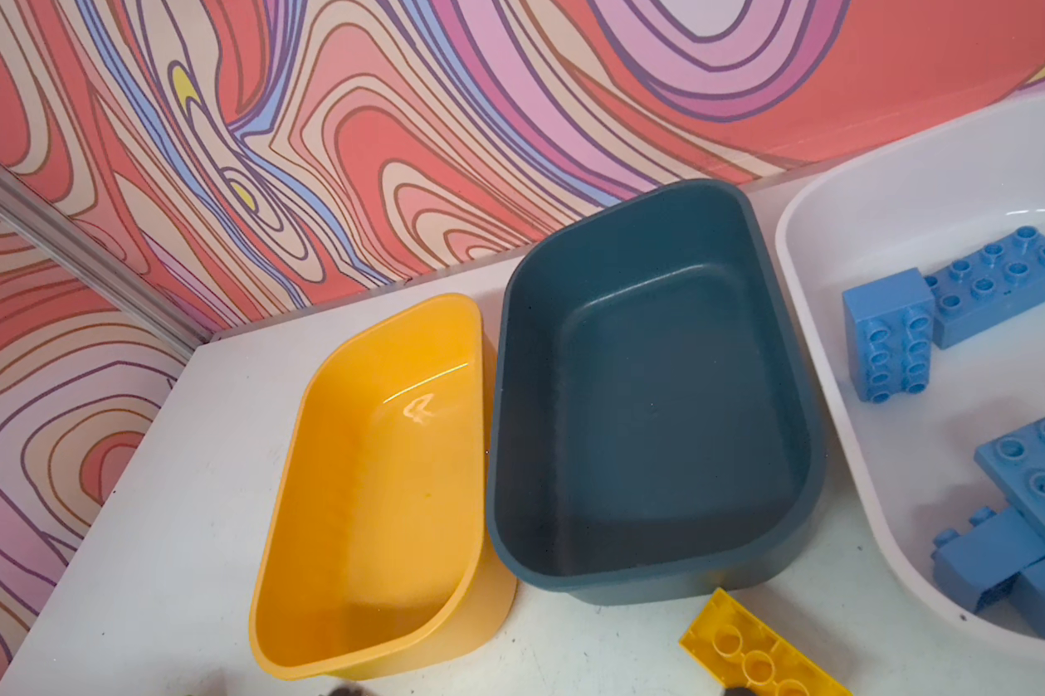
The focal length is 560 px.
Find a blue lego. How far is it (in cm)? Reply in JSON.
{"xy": [1021, 269], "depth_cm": 27.5}
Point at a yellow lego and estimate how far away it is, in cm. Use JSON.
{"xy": [733, 642], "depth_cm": 24.9}
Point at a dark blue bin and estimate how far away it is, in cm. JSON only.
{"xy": [656, 476], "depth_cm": 32.9}
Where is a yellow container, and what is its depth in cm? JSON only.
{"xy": [384, 591], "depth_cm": 38.0}
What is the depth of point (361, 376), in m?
0.466
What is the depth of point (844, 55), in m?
0.380
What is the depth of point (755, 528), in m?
0.286
